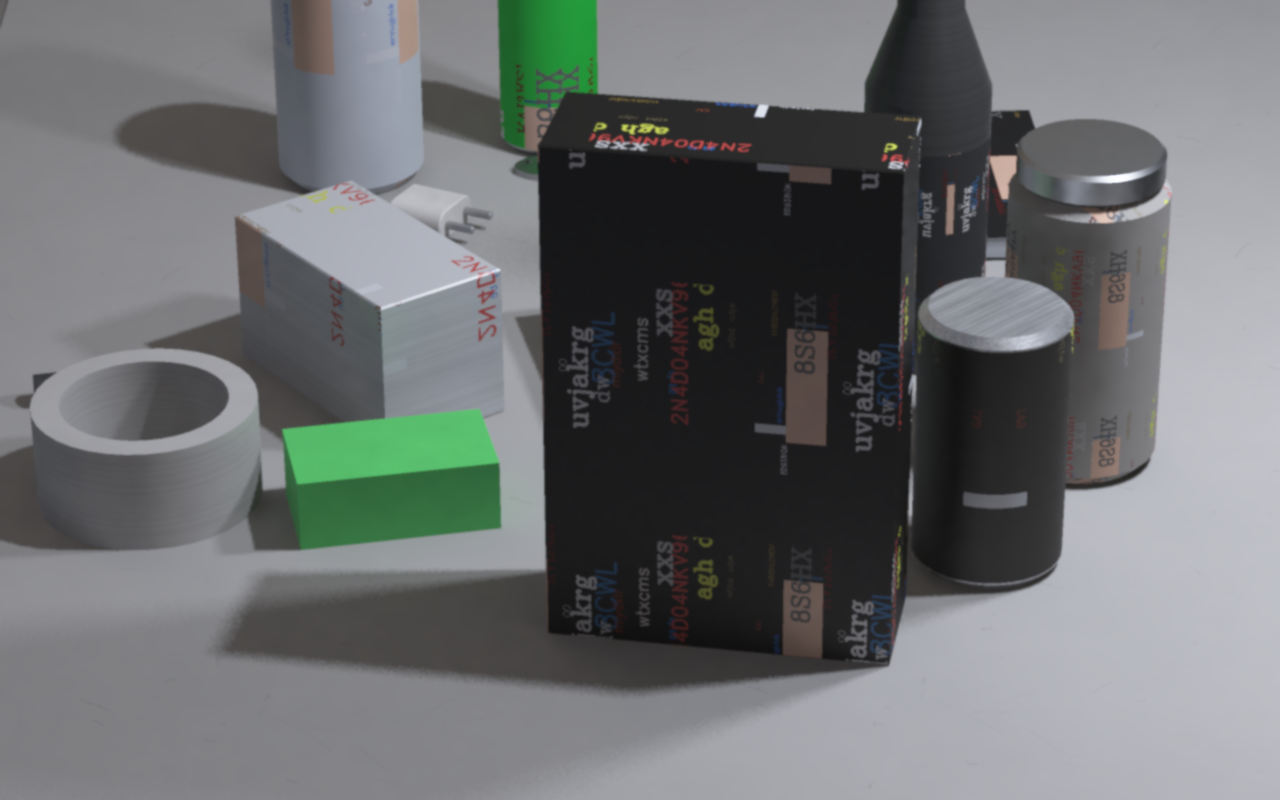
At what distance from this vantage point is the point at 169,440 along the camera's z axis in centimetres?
167.6

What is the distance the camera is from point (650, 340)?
1.547 metres

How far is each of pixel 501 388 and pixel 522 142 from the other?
292mm

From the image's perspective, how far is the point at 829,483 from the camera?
156.3cm

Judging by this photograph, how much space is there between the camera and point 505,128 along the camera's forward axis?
206.0 centimetres

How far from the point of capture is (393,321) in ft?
5.699

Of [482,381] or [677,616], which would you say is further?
[482,381]

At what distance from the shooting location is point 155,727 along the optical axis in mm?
1560

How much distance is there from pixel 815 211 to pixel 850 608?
0.182 metres

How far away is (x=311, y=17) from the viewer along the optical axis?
1.963 meters

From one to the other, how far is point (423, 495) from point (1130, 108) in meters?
0.596

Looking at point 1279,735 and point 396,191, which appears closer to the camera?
point 1279,735

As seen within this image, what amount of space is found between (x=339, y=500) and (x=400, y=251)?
0.155 meters

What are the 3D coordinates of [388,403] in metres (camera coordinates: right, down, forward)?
(-0.116, 0.002, 1.754)

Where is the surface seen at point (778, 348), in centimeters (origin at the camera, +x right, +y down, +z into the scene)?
(5.6, -2.1, 153.8)

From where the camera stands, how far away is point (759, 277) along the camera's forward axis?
5.002 feet

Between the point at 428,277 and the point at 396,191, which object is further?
the point at 396,191

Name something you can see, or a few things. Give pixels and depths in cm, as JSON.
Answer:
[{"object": "jar", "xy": [1104, 274], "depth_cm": 167.9}, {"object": "can", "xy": [991, 431], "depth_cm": 161.3}]
